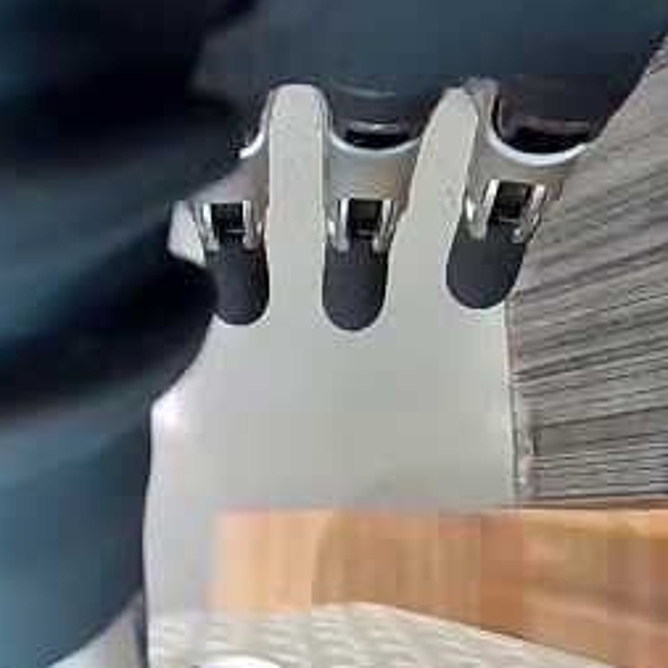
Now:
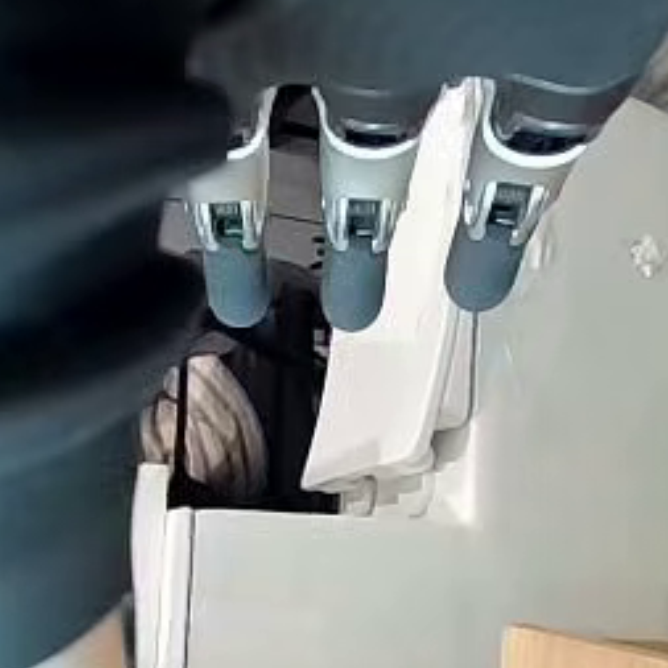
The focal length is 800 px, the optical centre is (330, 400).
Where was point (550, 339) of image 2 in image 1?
hidden
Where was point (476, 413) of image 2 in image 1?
hidden
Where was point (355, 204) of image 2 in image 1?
on the gripper
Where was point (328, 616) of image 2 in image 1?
hidden
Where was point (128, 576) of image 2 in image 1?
on the gripper
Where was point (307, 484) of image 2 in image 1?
out of view
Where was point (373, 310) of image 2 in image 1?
on the gripper
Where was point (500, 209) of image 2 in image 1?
on the gripper
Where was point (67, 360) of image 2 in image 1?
on the gripper
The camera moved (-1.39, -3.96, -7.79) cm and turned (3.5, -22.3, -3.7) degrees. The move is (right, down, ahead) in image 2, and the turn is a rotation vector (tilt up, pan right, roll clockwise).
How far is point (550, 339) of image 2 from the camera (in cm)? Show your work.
In image 1: hidden, so can't triangulate
Depth ≈ 64.8 cm
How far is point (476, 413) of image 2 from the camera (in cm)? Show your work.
In image 1: hidden, so can't triangulate
Depth ≈ 62.1 cm
